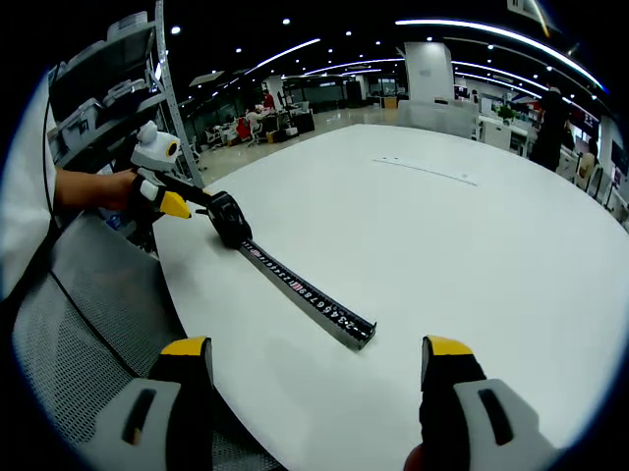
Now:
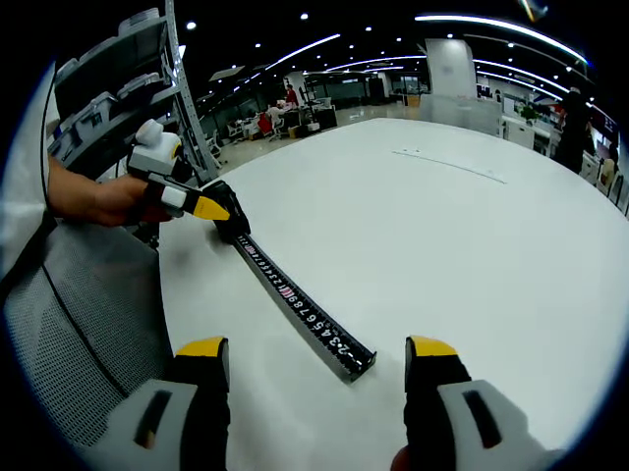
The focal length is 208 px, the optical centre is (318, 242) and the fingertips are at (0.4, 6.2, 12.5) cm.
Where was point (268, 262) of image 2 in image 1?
[275, 263]
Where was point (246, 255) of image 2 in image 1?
[253, 258]
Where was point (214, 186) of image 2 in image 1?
[219, 197]
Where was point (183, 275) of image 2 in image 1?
[191, 280]
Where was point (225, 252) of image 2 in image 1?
[230, 257]
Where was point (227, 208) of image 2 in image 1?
[232, 216]
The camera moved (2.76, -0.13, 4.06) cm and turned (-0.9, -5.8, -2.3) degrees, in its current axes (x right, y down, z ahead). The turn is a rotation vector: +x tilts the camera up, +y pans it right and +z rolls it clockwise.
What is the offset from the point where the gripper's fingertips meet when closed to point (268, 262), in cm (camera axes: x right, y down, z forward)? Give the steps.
In image 1: (275, 263)
Lens distortion: small
Without the rotation = (275, 263) rotated by (0.9, 5.8, 2.3) degrees = (296, 258)
Shift in x = 296 − 268 = 28 px
Pixels from centre = 296 − 318 = -22 px
Depth = (focal length × move right − pixels from centre × move ahead) ÷ shift = (208 × 2.76 − (-22) × 4.06) ÷ 28 = (574.08 − (-89.32)) ÷ 28 = 663.4 ÷ 28 = 23.7 cm
Right of the camera = (x − centre x) × depth ÷ focal length = (268 − 318) × 23.7 ÷ 208 = -5.7 cm
Down from the camera = (y − centre y) × depth ÷ focal length = (262 − 242) × 23.7 ÷ 208 = 2.3 cm
Offset = (right, down, depth) − fingertips = (-5.7, 2.3, 23.7) − (0.4, 6.2, 12.5) = (-6.1, -3.9, 11.2) cm
Would closing now pinch that exact spot? no
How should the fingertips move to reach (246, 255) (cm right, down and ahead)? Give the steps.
In image 1: (253, 258)
Lens distortion: small
Without the rotation = (253, 258) rotated by (0.9, 5.8, 2.3) degrees = (275, 252)
Shift in x = 275 − 246 = 29 px
Pixels from centre = 275 − 318 = -43 px
Depth = (focal length × move right − pixels from centre × move ahead) ÷ shift = (208 × 2.76 − (-43) × 4.06) ÷ 29 = (574.08 − (-174.58)) ÷ 29 = 748.66 ÷ 29 = 25.8 cm
Right of the camera ≈ -9.4 cm
Down from the camera ≈ 1.7 cm
Offset = (right, down, depth) − fingertips = (-9.4, 1.7, 25.8) − (0.4, 6.2, 12.5) = (-9.8, -4.5, 13.3) cm
Would closing now pinch that exact spot? no
